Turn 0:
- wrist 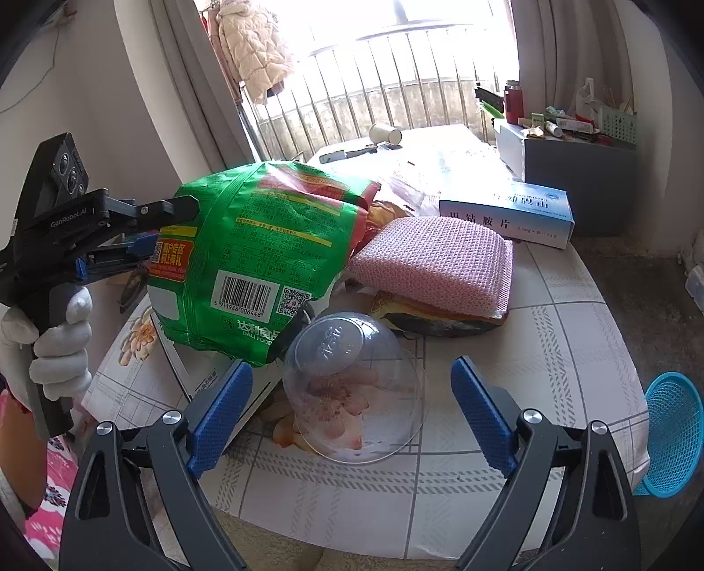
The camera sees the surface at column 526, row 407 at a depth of 4.7 inches.
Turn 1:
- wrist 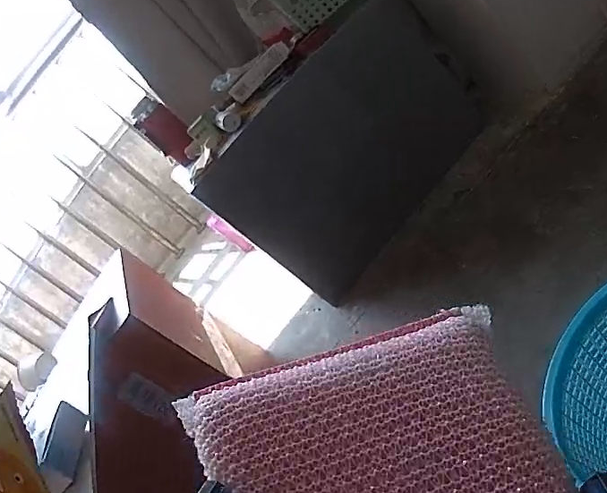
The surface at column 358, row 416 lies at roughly 4.3 inches from the camera.
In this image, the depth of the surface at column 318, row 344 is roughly 45.6 inches.
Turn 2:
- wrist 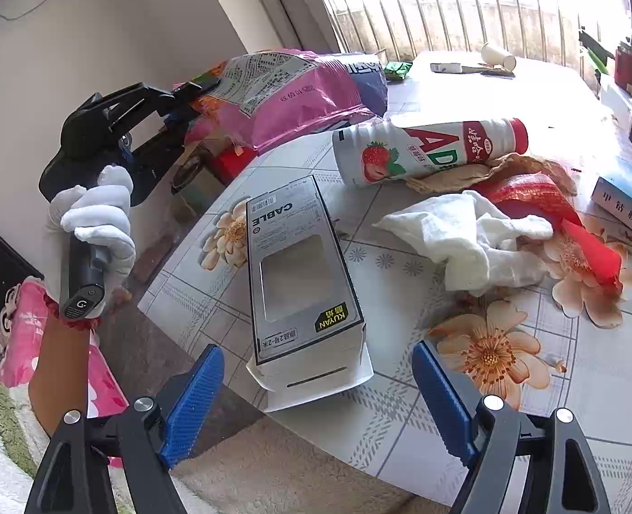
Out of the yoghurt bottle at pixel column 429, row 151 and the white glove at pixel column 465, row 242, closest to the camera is the white glove.
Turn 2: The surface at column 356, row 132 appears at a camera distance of 9.3 inches.
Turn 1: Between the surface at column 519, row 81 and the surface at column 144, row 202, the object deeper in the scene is the surface at column 144, row 202.
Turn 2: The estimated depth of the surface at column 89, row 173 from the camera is 6.6 inches.
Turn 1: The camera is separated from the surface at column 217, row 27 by 50.5 inches.
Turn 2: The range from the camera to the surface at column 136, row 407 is 2.5 inches.
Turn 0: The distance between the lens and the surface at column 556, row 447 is 2.0 inches.
